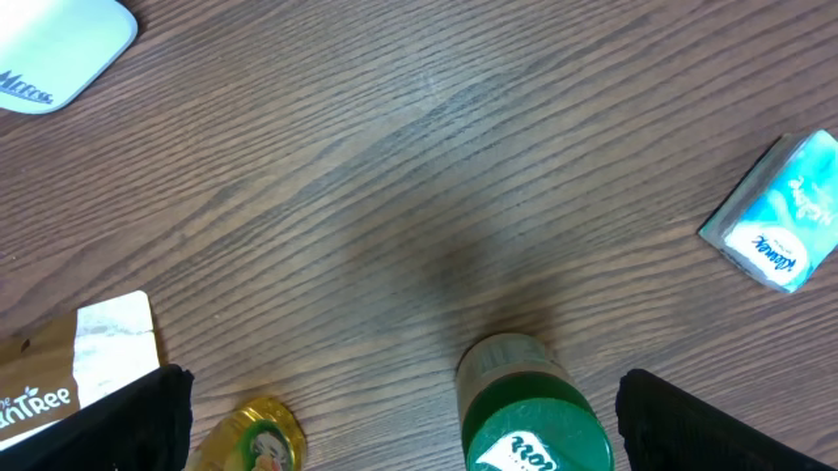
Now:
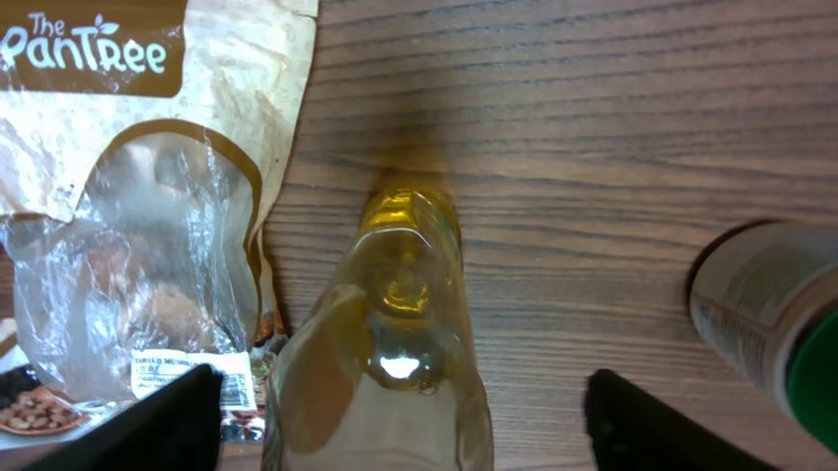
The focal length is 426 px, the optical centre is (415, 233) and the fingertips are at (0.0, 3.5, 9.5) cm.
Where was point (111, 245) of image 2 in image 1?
out of view
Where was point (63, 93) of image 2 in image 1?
[17, 435]
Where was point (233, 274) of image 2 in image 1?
out of view
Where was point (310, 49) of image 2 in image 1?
[155, 348]
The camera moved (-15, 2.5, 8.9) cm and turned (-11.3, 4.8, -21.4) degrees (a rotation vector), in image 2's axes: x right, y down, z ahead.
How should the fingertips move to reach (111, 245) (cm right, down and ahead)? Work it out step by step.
Same point in image 1: out of view, so can't triangulate
Depth ≈ 17.1 cm
Right of the camera = (x - centre x) * depth / focal length = (111 - 415) * 17.1 / 426 = -12.2 cm
Down from the camera = (y - centre y) * depth / focal length = (245 - 233) * 17.1 / 426 = 0.5 cm
Offset = (right, down, depth) - fingertips = (-12.2, 0.5, 17.1) - (0.0, 3.5, 9.5) = (-12.2, -3.0, 7.6) cm
Is that point where the fingertips would close? no
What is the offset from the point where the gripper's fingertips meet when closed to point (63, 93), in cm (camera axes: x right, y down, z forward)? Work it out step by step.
Same point in image 1: (17, 435)
Lens distortion: small
Without the rotation = (17, 435) rotated by (11.3, -4.8, 21.4) degrees = (-72, 186)
Disparity in x = -72 - 63 = -135 px
Pixels from centre = -72 - 415 = -487 px
Depth = (focal length * move right - pixels from centre * move ahead) / disparity = (426 * (-15) - (-487) * 8.9) / (-135) = (-6390 - (-4334.3)) / (-135) = -2055.7 / (-135) = 15.2 cm
Right of the camera ≈ -12.7 cm
Down from the camera ≈ -5.1 cm
Offset = (right, down, depth) - fingertips = (-12.7, -5.1, 15.2) - (0.0, 3.5, 9.5) = (-12.7, -8.6, 5.7) cm
Is that point where the fingertips would close? no
